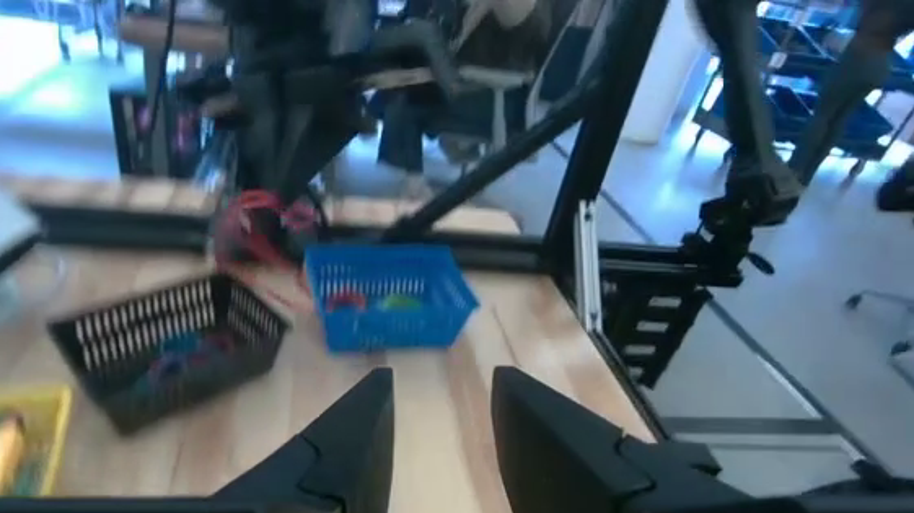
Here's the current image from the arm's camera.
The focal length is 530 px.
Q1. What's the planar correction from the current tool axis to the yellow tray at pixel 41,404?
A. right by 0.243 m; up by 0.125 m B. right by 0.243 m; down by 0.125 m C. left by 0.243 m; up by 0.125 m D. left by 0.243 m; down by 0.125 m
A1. D

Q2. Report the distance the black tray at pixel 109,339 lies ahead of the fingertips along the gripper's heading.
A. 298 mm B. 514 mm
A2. A

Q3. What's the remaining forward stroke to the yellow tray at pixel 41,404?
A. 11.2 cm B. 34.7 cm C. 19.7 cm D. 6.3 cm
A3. C

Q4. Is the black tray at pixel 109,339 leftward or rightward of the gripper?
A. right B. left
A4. B

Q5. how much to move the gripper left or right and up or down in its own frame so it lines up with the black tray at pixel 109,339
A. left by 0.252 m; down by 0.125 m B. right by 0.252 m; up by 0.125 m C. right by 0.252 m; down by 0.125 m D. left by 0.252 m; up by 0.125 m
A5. A

